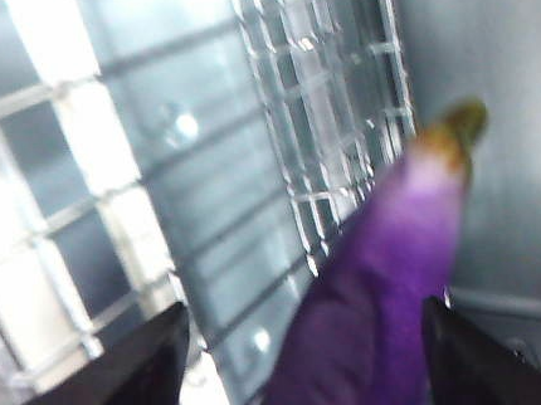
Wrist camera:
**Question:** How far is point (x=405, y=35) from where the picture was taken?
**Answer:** Maybe 26.3 centimeters.

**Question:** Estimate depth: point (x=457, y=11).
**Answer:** Maybe 24.5 centimeters.

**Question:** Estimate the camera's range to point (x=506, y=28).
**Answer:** Its depth is about 23.7 centimeters.

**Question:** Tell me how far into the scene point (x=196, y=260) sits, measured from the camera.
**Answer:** It's 23.7 centimeters away.

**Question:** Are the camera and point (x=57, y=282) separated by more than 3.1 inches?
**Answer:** yes

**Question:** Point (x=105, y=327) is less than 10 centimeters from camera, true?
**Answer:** no

